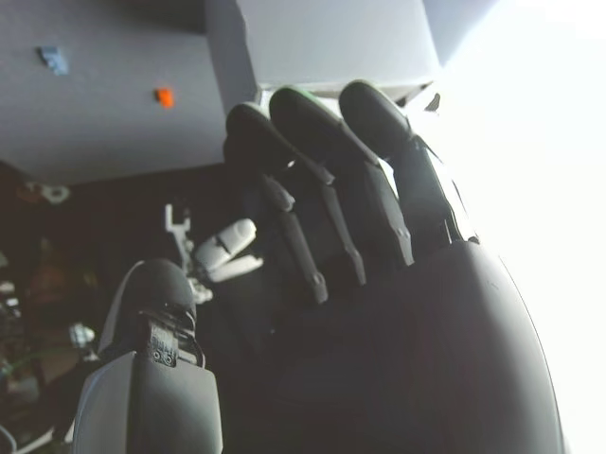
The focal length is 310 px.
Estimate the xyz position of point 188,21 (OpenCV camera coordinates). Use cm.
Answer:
(-14.6, -23.8, 33.3)

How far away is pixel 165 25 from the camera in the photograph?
33.0 centimetres

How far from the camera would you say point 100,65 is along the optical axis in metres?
0.37

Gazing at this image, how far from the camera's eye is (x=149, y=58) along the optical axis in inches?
14.78

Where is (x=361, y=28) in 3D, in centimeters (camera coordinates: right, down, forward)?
(2.6, -14.7, 21.4)

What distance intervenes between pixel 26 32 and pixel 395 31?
357 mm

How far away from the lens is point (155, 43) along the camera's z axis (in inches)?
13.92

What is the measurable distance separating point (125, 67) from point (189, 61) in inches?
3.03

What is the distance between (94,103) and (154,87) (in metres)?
0.09

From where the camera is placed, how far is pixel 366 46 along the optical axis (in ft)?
0.70

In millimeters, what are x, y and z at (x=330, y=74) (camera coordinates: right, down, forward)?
(4, -109, 203)

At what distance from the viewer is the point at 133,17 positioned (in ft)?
1.02

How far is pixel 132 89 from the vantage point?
42.6cm

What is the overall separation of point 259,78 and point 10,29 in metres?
0.30

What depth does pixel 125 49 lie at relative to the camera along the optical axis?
1.155 ft

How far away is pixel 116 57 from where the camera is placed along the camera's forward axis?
36.0cm

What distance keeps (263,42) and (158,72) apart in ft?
0.97

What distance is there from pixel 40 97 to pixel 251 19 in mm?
392
